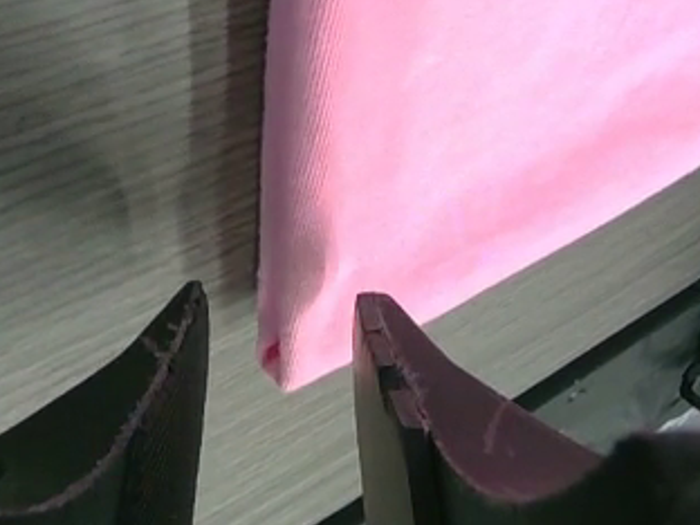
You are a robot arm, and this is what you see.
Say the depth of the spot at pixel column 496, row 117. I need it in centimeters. About 18.3 cm from the camera.
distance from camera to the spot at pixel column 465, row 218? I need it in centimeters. The camera is 19.9 cm from the spot at pixel column 465, row 218.
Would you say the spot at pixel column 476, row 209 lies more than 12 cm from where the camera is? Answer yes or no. Yes
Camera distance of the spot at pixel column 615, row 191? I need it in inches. 9.4 in, roughly.
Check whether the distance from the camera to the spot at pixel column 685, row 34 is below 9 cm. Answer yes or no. No
